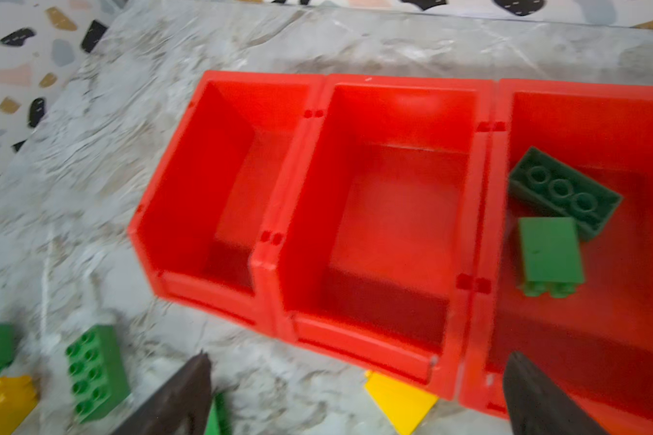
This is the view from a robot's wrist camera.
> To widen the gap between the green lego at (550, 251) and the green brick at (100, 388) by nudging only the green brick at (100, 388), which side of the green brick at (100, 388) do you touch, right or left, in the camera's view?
Right.
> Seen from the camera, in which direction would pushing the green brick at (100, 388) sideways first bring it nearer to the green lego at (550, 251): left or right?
Right.
